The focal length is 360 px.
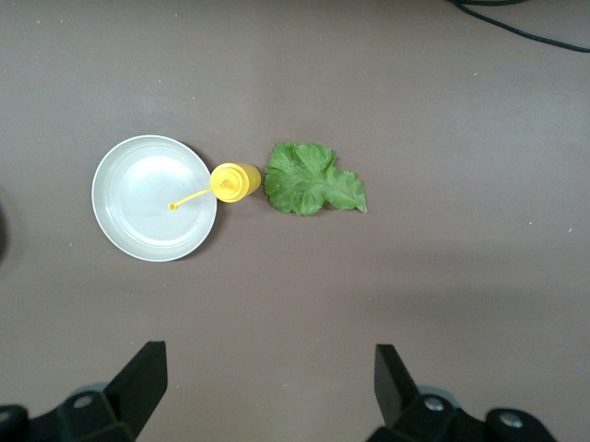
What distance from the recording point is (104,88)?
555 millimetres

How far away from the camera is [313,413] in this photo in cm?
62.7

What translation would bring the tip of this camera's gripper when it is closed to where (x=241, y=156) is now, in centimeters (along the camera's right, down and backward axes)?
(-7.8, -16.5, -39.9)

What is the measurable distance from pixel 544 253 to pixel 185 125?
23.98 inches

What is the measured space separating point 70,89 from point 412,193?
0.564 meters

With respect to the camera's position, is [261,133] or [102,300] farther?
[102,300]

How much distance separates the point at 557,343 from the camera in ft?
1.944

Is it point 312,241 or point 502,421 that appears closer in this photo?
point 502,421

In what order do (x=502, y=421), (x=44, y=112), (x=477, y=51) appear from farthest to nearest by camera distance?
(x=44, y=112), (x=477, y=51), (x=502, y=421)

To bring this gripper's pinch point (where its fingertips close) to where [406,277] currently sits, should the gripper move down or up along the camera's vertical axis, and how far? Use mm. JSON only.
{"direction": "down", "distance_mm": 31}

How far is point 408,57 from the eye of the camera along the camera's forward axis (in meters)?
0.534

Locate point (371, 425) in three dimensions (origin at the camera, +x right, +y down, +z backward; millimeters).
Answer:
(131, 361, -627)

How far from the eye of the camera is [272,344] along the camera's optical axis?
2.001 ft

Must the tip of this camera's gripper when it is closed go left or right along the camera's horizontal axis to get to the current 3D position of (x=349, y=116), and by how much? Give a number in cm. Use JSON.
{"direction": "right", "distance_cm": 9.2}

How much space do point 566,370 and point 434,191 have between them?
386mm

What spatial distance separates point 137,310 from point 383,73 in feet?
1.830

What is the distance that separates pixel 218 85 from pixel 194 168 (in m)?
0.133

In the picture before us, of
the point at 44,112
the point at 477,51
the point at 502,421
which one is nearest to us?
the point at 502,421

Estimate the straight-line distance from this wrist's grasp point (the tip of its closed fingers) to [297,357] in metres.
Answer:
0.481

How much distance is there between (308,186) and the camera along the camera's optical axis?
0.554 m

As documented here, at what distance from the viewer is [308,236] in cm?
57.9

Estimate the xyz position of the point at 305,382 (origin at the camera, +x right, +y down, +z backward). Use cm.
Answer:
(1.4, 27.9, -61.9)

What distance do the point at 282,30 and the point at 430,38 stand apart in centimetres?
22.1

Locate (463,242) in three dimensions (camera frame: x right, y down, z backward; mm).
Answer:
(267, 33, -573)

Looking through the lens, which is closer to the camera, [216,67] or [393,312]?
[216,67]

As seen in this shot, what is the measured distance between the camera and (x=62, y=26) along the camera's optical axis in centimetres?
54.3

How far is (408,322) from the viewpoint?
1.955 ft
